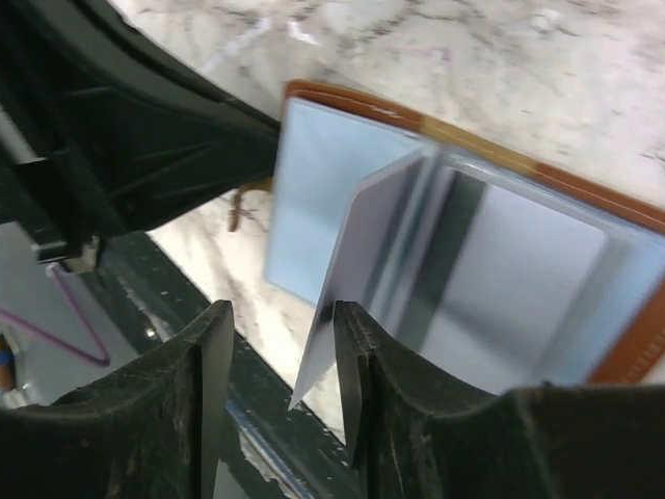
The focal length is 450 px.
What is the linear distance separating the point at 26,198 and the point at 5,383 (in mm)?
773

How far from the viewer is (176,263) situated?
1.012 feet

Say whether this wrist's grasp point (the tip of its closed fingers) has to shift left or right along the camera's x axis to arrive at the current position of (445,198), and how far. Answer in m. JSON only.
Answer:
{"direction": "right", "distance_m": 0.055}

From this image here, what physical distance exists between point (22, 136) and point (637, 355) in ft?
0.644

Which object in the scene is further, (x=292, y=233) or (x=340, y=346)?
(x=292, y=233)

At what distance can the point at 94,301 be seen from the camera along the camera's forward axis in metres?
0.419

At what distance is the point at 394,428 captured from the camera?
2.32 inches

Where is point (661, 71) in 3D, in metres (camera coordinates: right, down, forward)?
(0.087, -0.047, 0.124)

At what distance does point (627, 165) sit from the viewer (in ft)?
0.440

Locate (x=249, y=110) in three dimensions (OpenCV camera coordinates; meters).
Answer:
(-0.034, -0.056, 0.180)

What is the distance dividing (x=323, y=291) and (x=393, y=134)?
0.065 metres

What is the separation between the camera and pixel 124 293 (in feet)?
1.215

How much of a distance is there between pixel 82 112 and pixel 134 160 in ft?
0.087

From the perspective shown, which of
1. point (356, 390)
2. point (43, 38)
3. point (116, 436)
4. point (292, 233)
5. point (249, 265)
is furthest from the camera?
point (249, 265)

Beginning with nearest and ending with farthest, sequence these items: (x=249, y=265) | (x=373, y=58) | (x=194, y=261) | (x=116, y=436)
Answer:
(x=116, y=436)
(x=373, y=58)
(x=249, y=265)
(x=194, y=261)

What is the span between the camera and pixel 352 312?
0.127 m

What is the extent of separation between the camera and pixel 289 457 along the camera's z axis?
285 mm

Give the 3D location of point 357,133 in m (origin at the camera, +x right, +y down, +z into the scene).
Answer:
(0.009, -0.044, 0.171)

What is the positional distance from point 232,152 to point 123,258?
227mm

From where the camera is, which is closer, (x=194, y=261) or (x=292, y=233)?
(x=292, y=233)

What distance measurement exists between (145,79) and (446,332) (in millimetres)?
140

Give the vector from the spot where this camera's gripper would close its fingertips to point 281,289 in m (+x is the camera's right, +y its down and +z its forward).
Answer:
(-0.010, 0.001, 0.077)

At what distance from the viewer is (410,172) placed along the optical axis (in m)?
0.157

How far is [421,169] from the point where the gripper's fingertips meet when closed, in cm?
6.9

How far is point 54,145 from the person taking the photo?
13.1 cm

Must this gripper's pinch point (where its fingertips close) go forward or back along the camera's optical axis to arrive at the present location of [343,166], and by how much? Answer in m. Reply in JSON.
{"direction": "forward", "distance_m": 0.031}

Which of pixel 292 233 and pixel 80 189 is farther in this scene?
pixel 292 233
